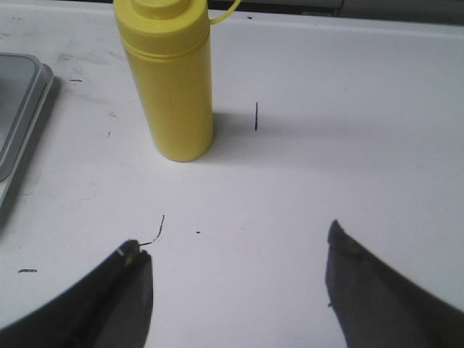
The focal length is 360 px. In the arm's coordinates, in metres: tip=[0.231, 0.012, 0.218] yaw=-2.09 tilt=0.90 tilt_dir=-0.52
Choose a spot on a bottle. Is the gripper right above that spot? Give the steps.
Bottle: at (164, 32)
Spot straight below the gripper: (238, 334)
Gap right in the picture ≈ -0.042 m
Gap up in the picture ≈ 0.152 m
Picture right, in the arm's axes = (cos(yaw), sin(yaw)) = (cos(-2.09), sin(-2.09)) = (-0.496, -0.868)
Picture up, in the arm's axes = (-sin(yaw), cos(yaw)) = (0.868, -0.496)
Move = gap right * picture right + gap up * picture up = -0.042 * (-0.496, -0.868) + 0.152 * (0.868, -0.496) = (0.153, -0.039) m
Target = tip + move = (0.231, 0.012) + (0.153, -0.039) = (0.384, -0.027) m
Length of the move = sqrt(0.153^2 + (-0.039)^2) = 0.158 m
Lined up (within 0.02 m)? 0.158 >= 0.02, so no
